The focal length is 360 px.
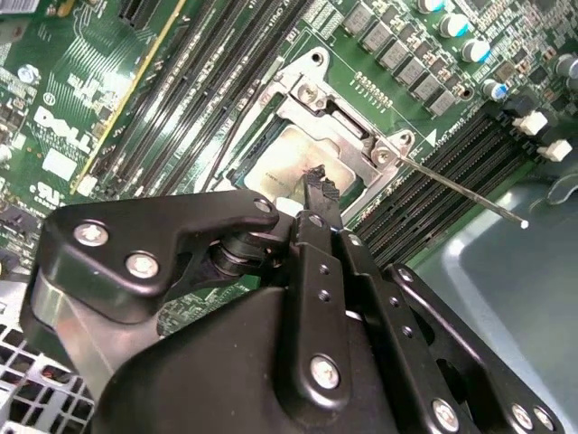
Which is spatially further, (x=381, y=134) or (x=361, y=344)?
(x=381, y=134)

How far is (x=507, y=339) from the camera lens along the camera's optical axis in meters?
0.148

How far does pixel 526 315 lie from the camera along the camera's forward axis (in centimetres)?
14.8

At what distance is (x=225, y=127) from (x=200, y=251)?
8.1 centimetres

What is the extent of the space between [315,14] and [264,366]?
5.27 inches

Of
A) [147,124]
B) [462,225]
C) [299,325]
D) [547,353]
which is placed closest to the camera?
[299,325]

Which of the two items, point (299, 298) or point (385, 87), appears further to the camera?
point (385, 87)

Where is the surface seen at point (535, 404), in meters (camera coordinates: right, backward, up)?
(0.062, -0.088, -0.048)

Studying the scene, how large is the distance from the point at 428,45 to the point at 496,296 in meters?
0.116

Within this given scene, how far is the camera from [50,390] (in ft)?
0.747

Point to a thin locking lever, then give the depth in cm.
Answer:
[461,192], 13.0 cm

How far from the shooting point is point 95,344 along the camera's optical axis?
63 mm

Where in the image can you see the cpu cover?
(339, 122)

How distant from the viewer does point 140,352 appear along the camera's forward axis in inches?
2.44

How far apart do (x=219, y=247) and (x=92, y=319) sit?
0.162 ft

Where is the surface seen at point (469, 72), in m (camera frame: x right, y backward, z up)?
(0.080, -0.156, 0.062)

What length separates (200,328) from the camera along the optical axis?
69mm

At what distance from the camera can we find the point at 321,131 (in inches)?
6.25

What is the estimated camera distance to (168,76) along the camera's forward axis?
151mm
